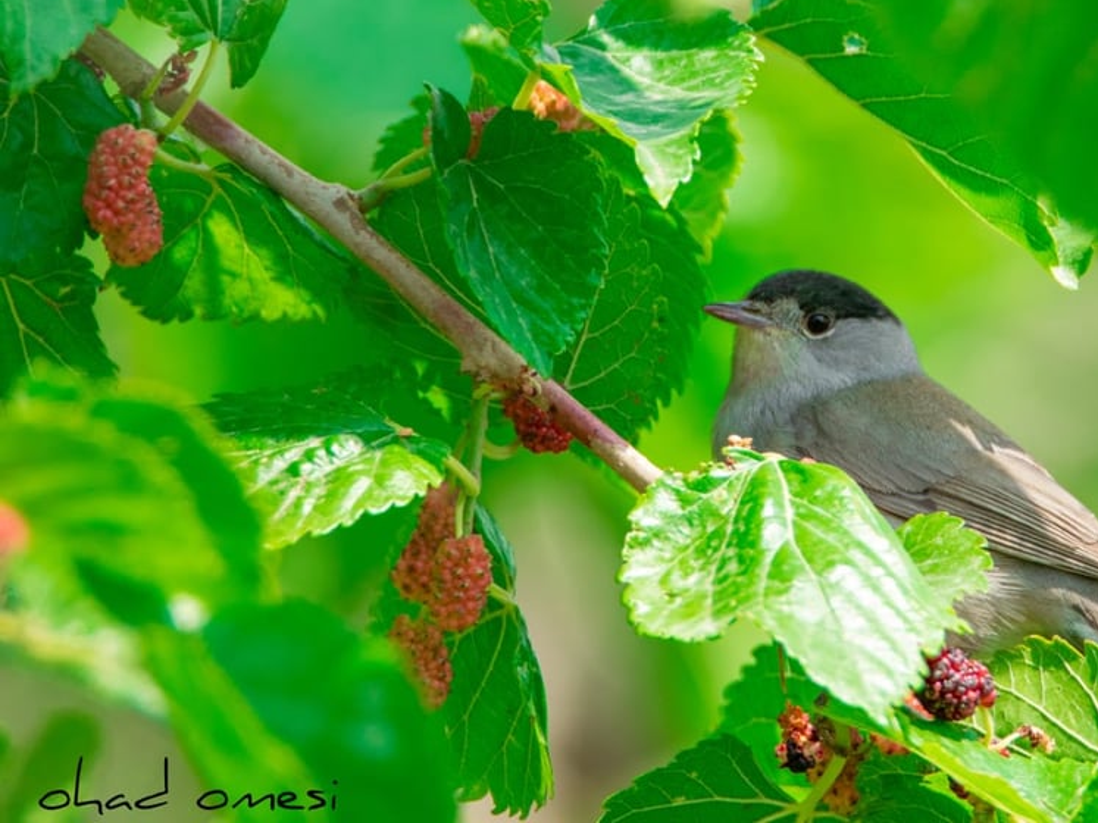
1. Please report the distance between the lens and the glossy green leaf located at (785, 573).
about 45.2 centimeters
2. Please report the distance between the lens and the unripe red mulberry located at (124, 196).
about 46.8 centimeters
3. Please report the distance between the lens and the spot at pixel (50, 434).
about 37.0 centimeters
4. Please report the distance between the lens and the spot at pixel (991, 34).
about 34.5 centimeters
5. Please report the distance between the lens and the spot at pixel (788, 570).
about 45.2 centimeters
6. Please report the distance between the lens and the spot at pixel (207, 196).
about 49.6 centimeters
